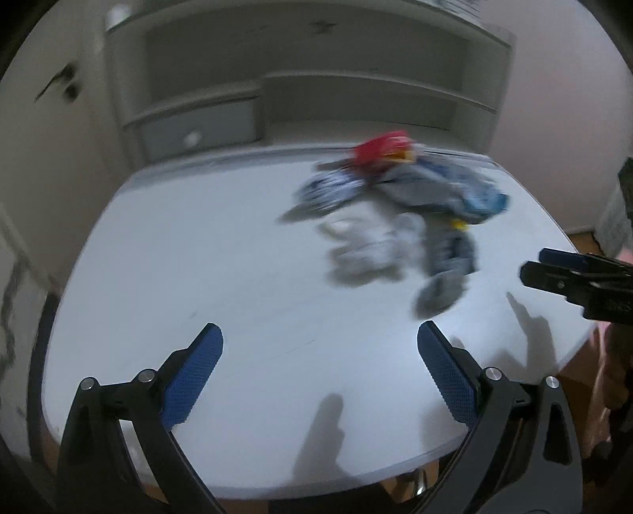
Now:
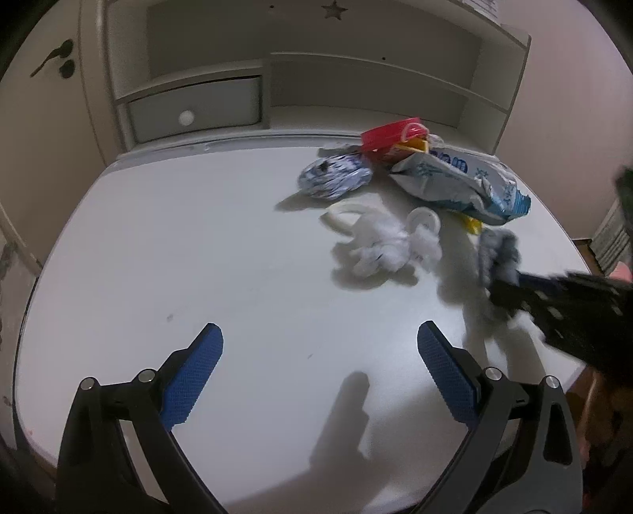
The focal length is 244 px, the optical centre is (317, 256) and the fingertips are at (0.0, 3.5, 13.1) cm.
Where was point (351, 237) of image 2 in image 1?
[343, 243]
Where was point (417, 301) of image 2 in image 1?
[403, 295]
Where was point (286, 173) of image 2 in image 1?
[286, 188]
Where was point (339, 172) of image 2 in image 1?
[332, 186]
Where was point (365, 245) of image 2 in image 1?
[354, 249]
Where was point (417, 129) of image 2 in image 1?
[403, 141]
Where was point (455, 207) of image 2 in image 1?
[438, 209]
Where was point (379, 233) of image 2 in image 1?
[366, 238]
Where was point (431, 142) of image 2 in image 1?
[418, 151]
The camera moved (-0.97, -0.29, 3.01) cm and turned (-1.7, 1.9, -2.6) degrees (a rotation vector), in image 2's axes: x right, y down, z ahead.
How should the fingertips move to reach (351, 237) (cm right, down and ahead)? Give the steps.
Same point in image 1: (343, 243)
Lens distortion: small
Without the rotation = (343, 243) rotated by (1.7, -1.9, 2.6) degrees = (336, 237)
Parallax in x = 336 - 351 = -15 px
Pixels from centre = 336 - 317 = 19 px
Depth = (focal length * move right - pixels from centre * move ahead) / parallax = (244 * (-0.97) - 19 * 3.01) / (-15) = (-236.68 - 57.19) / (-15) = -293.87 / (-15) = 19.6 cm
Right of the camera = (x - centre x) * depth / focal length = (351 - 317) * 19.6 / 244 = 2.7 cm
Down from the camera = (y - centre y) * depth / focal length = (237 - 256) * 19.6 / 244 = -1.5 cm
From the fingertips = (right, down, depth) - fingertips = (2.7, -1.5, 19.6) - (0.0, 3.5, 13.1) = (2.7, -5.0, 6.5) cm
If I closed now, would that point be between the fingertips? no
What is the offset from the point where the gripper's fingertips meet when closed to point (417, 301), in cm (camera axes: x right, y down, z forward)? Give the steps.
Same point in image 1: (403, 295)
Lens distortion: too large to triangulate
Depth by eye ~ 16.4 cm
Right of the camera ~ 7.3 cm
Down from the camera ~ 3.2 cm
From the fingertips = (right, down, depth) - fingertips = (7.3, 3.2, 16.4) - (0.0, 3.5, 13.1) = (7.3, -0.3, 3.3) cm
If I closed now, would that point be between the fingertips? no
